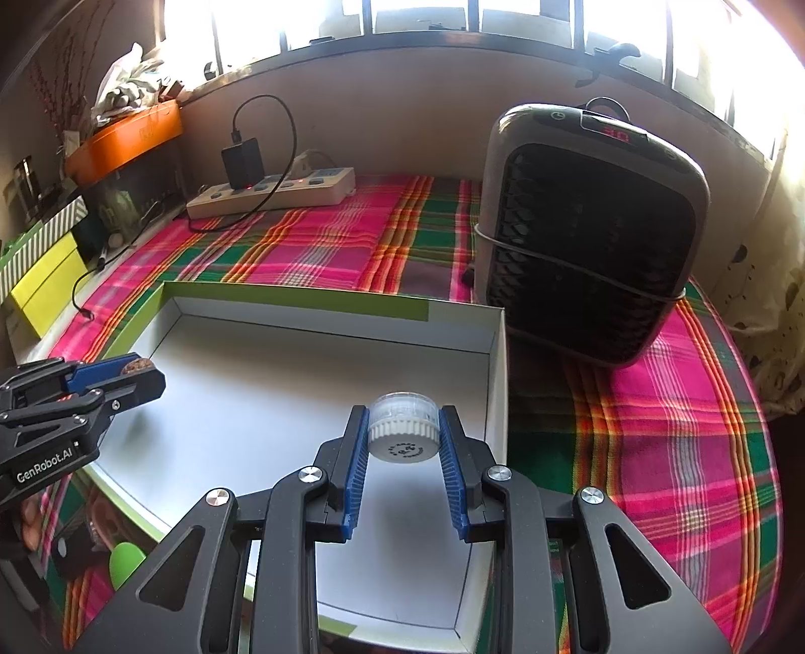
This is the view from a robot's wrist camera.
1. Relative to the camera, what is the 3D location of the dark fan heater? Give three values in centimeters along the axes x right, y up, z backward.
(8.4, 4.8, -10.9)
